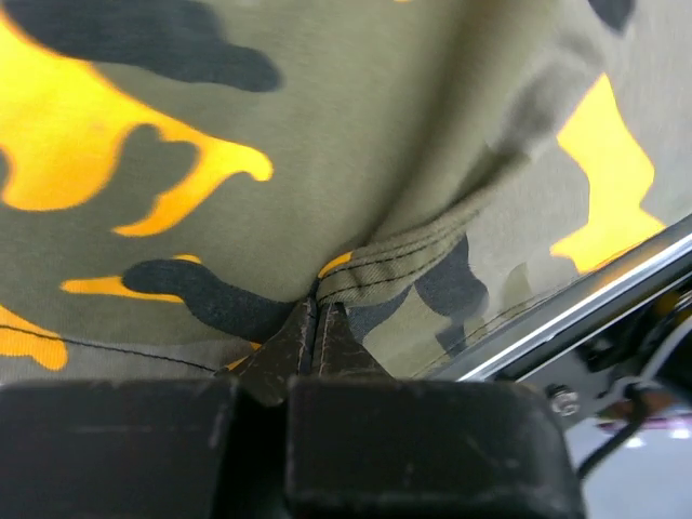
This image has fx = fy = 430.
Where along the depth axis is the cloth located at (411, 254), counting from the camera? The cloth located at (411, 254) sits 0.146 m from the camera.
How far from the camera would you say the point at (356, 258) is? The camera is separated from the point at (356, 258) by 0.143 m.
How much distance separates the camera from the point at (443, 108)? Relative to the camera, the point at (443, 108) sits at a depth of 0.126 m.
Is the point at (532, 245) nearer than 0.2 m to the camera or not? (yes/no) Yes.
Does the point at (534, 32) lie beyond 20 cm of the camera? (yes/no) No.
